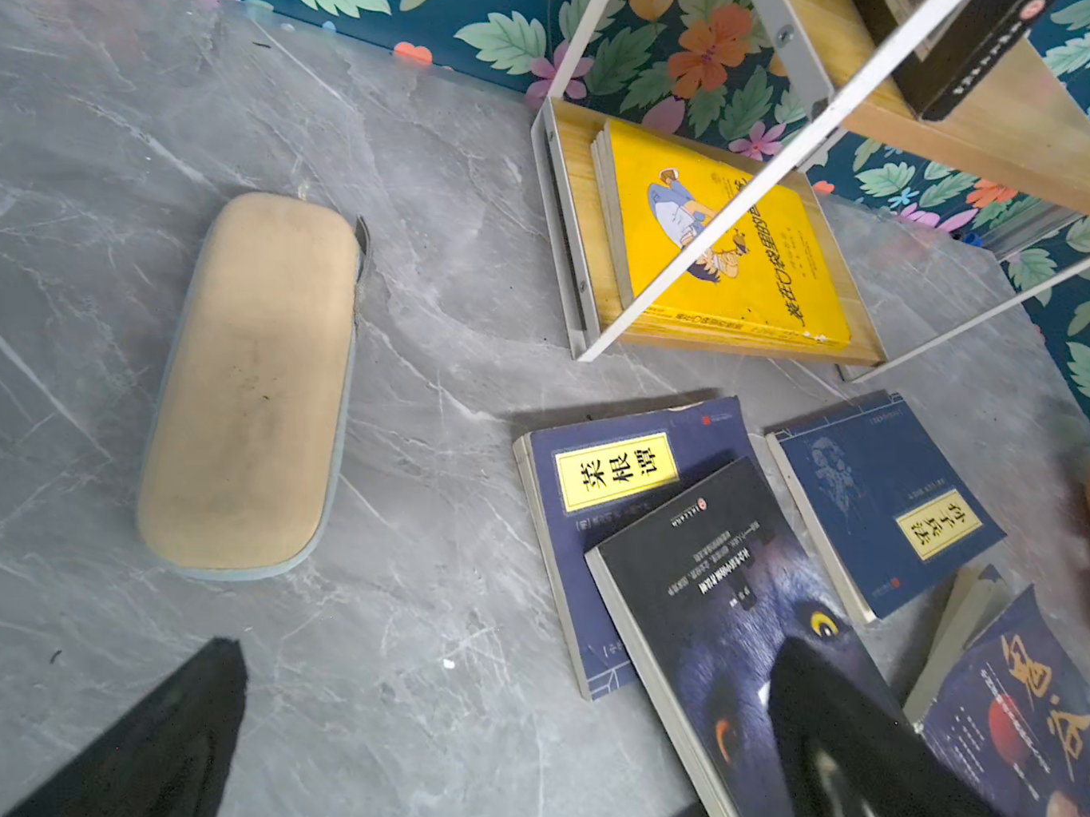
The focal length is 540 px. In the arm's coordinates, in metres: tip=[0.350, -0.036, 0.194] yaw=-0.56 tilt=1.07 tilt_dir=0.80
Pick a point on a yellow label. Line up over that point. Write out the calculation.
Yellow label: at (602, 472)
Where the gripper would land: (350, 708)
Error right in the picture: about 0.125 m
Error up in the picture: about 0.111 m
Picture right, in the arm's axes = (cos(yaw), sin(yaw)) = (cos(-0.56), sin(-0.56)) = (0.847, -0.531)
Picture up, in the arm's axes = (-sin(yaw), cos(yaw)) = (0.531, 0.847)
Move = error right * picture right + error up * picture up = 0.125 * (0.847, -0.531) + 0.111 * (0.531, 0.847) = (0.165, 0.028) m
Goal = tip + move = (0.350, -0.036) + (0.165, 0.028) = (0.515, -0.008) m
Distance to move = sqrt(0.165^2 + 0.028^2) = 0.167 m
Lined up before the move (within 0.02 m)? 0.167 >= 0.02, so no
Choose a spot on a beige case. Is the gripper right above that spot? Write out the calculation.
Beige case: at (240, 469)
Where the gripper would land: (350, 708)
Error right in the picture: about -0.063 m
Error up in the picture: about 0.075 m
Picture right, in the arm's axes = (cos(yaw), sin(yaw)) = (cos(-0.56), sin(-0.56)) = (0.847, -0.531)
Picture up, in the arm's axes = (-sin(yaw), cos(yaw)) = (0.531, 0.847)
Move = error right * picture right + error up * picture up = -0.063 * (0.847, -0.531) + 0.075 * (0.531, 0.847) = (-0.014, 0.097) m
Goal = tip + move = (0.350, -0.036) + (-0.014, 0.097) = (0.336, 0.061) m
Distance to move = sqrt((-0.014)^2 + 0.097^2) = 0.098 m
Lined up (within 0.02 m)? 0.098 >= 0.02, so no
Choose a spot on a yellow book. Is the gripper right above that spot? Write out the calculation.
Yellow book: at (757, 289)
Where the gripper would land: (350, 708)
Error right in the picture: about 0.250 m
Error up in the picture: about 0.250 m
Picture right, in the arm's axes = (cos(yaw), sin(yaw)) = (cos(-0.56), sin(-0.56)) = (0.847, -0.531)
Picture up, in the arm's axes = (-sin(yaw), cos(yaw)) = (0.531, 0.847)
Move = error right * picture right + error up * picture up = 0.250 * (0.847, -0.531) + 0.250 * (0.531, 0.847) = (0.345, 0.079) m
Goal = tip + move = (0.350, -0.036) + (0.345, 0.079) = (0.695, 0.043) m
Distance to move = sqrt(0.345^2 + 0.079^2) = 0.354 m
Lined up (within 0.02 m)? 0.354 >= 0.02, so no
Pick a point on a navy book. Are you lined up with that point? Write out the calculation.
Navy book: at (895, 519)
Where the gripper would land: (350, 708)
Error right in the picture: about 0.384 m
Error up in the picture: about 0.116 m
Picture right, in the arm's axes = (cos(yaw), sin(yaw)) = (cos(-0.56), sin(-0.56)) = (0.847, -0.531)
Picture up, in the arm's axes = (-sin(yaw), cos(yaw)) = (0.531, 0.847)
Move = error right * picture right + error up * picture up = 0.384 * (0.847, -0.531) + 0.116 * (0.531, 0.847) = (0.387, -0.106) m
Goal = tip + move = (0.350, -0.036) + (0.387, -0.106) = (0.737, -0.142) m
Distance to move = sqrt(0.387^2 + (-0.106)^2) = 0.401 m
Lined up (within 0.02 m)? 0.401 >= 0.02, so no
